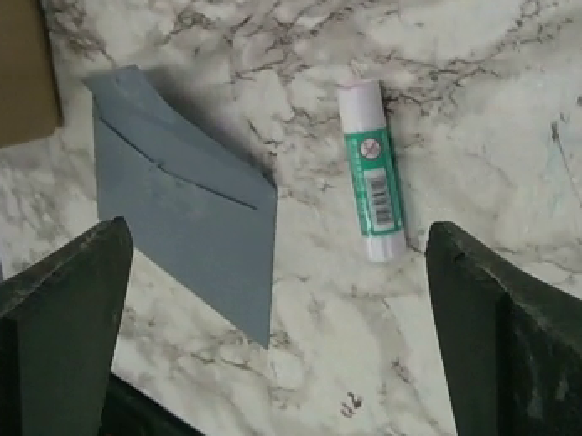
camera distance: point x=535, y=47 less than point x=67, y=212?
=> yes
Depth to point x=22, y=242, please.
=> about 28.9 inches
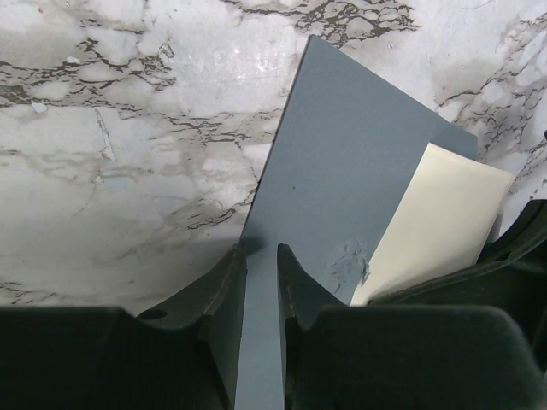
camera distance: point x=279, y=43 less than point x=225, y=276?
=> no
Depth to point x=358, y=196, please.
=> about 7.0 inches
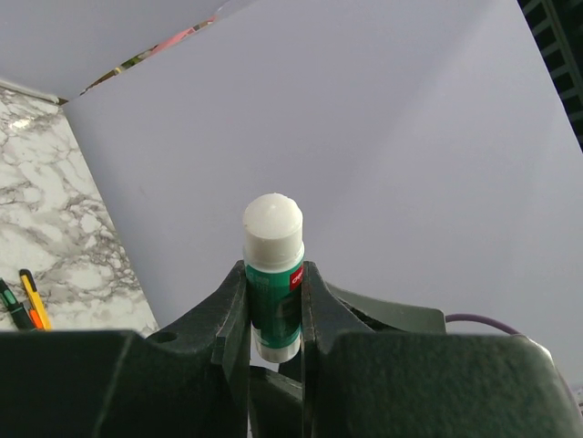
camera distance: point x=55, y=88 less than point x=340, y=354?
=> no
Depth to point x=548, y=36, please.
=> about 81.4 inches
